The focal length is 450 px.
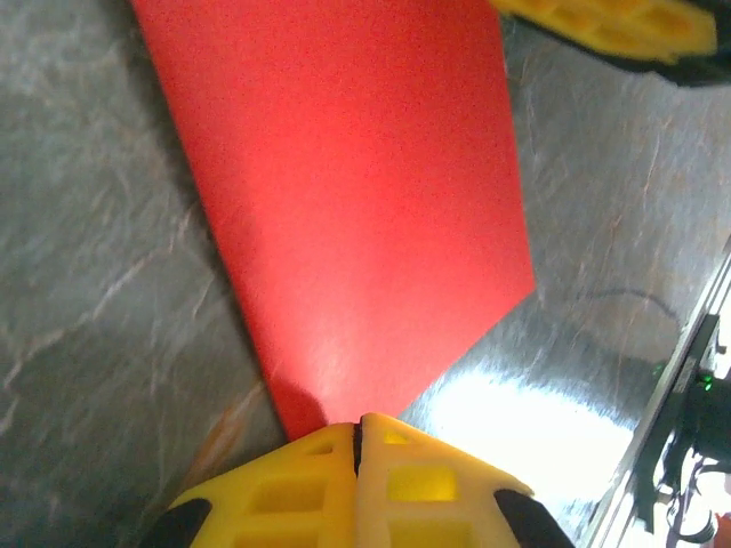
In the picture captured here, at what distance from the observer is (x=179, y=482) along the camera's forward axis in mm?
70

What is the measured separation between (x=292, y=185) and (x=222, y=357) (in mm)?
31

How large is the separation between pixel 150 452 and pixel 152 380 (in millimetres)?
11

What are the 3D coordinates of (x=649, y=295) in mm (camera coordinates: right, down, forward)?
(164, 11, 253)

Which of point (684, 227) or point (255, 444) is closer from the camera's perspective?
point (255, 444)

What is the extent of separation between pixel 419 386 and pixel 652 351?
233mm

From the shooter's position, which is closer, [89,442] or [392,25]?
[89,442]

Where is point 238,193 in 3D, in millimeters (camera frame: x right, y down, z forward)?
(-19, -13, 70)

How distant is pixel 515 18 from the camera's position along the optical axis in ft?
0.38

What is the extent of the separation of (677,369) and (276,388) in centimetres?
36.8

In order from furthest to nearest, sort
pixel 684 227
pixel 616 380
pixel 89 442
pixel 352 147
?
pixel 684 227 → pixel 616 380 → pixel 352 147 → pixel 89 442

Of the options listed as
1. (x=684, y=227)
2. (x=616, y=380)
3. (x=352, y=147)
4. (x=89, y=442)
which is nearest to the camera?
(x=89, y=442)

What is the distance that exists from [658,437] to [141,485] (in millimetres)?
343

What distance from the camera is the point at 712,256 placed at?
0.38 m

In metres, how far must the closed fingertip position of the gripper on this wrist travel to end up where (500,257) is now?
0.07

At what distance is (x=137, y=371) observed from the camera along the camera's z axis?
0.06 m

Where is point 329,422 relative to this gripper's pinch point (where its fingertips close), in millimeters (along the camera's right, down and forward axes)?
(-7, -5, -3)

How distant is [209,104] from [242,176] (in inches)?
0.44

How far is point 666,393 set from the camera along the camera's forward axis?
32.0 centimetres

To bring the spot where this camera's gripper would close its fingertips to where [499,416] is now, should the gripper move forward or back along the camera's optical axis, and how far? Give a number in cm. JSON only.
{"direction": "forward", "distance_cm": 4.9}

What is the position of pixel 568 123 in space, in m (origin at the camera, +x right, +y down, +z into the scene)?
(0.071, -0.051, 0.151)

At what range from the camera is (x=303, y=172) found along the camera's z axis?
78 mm

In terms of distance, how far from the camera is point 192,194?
0.216 feet

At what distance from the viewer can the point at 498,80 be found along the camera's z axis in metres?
0.12

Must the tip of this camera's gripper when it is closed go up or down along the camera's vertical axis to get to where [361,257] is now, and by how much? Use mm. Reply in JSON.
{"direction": "up", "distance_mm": 38}

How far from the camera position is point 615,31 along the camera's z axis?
0.09 metres

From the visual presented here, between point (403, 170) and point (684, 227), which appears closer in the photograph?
point (403, 170)
